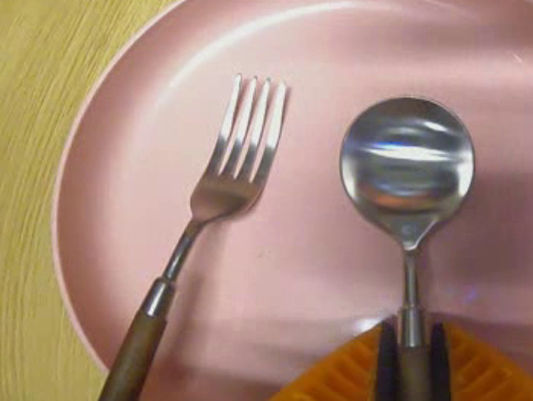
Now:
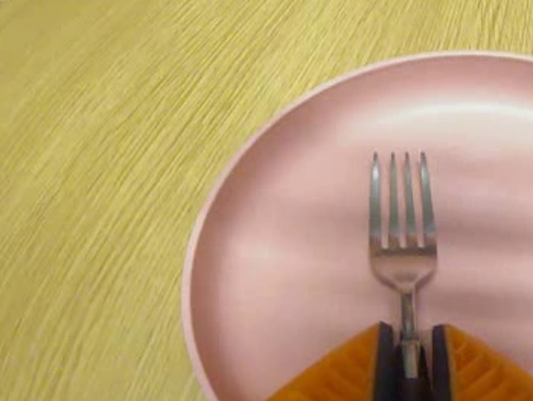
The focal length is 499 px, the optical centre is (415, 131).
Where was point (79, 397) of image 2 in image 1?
[31, 341]
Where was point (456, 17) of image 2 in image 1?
out of view
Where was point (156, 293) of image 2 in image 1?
hidden
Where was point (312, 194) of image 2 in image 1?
[167, 124]
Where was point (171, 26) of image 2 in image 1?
out of view
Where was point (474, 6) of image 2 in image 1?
out of view
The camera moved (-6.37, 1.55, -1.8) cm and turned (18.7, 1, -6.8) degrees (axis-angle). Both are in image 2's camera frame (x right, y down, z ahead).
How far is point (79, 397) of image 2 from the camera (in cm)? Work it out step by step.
In image 1: (31, 341)
Lens distortion: too large to triangulate
Depth: about 13.0 cm
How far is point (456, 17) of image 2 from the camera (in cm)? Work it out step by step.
In image 1: out of view, so can't triangulate
Depth: about 29.7 cm
